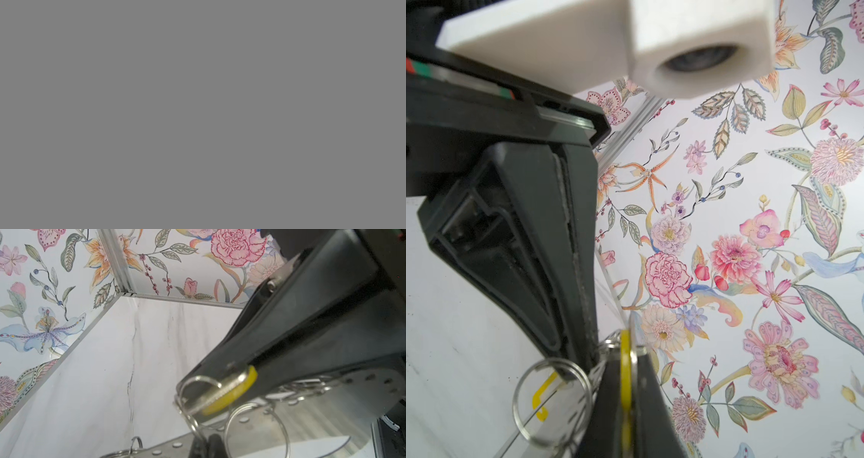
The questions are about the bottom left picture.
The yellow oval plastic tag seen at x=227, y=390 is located 3.1 centimetres from the end effector's fingertips.
